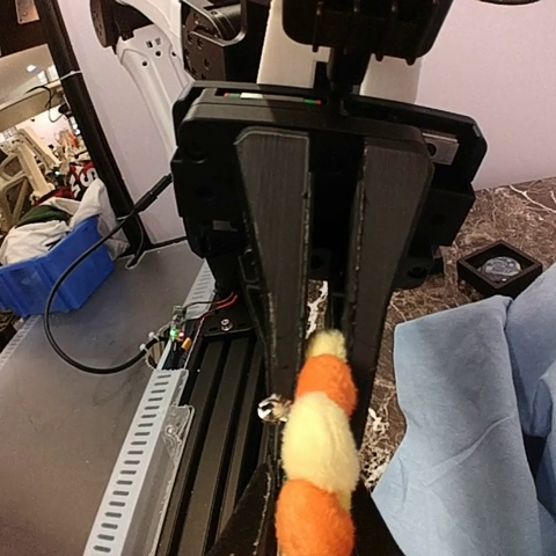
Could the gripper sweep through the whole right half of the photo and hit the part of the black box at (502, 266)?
yes
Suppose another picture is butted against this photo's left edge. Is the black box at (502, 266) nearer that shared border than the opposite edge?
no
